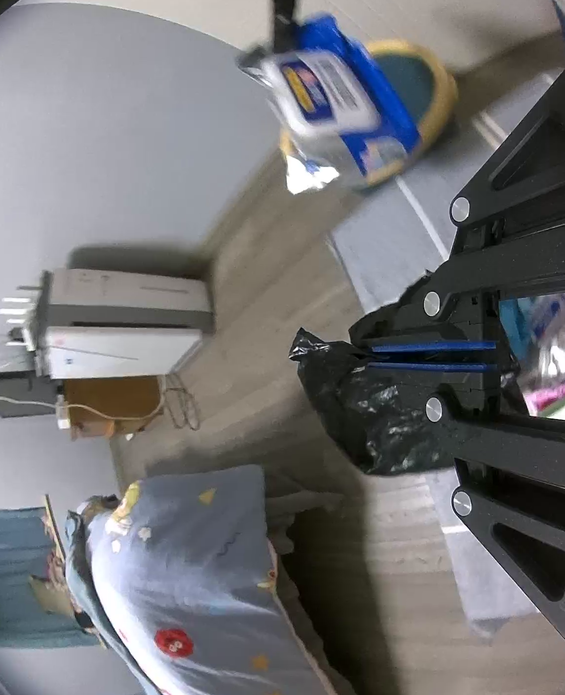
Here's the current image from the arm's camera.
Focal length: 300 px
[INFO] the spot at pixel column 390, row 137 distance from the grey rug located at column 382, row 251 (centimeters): 16.0
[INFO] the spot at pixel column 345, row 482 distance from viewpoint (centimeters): 61.6
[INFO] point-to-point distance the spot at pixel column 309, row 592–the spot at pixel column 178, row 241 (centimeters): 118.1
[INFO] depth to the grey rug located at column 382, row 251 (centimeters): 30.5
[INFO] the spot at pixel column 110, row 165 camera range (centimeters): 57.2
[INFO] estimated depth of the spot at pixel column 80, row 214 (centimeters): 66.1
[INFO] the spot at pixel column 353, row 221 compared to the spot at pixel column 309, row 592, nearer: spot at pixel column 353, row 221
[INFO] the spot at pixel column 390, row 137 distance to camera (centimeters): 15.4
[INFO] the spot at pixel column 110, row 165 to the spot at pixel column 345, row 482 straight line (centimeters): 95.0
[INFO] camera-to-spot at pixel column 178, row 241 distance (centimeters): 93.2
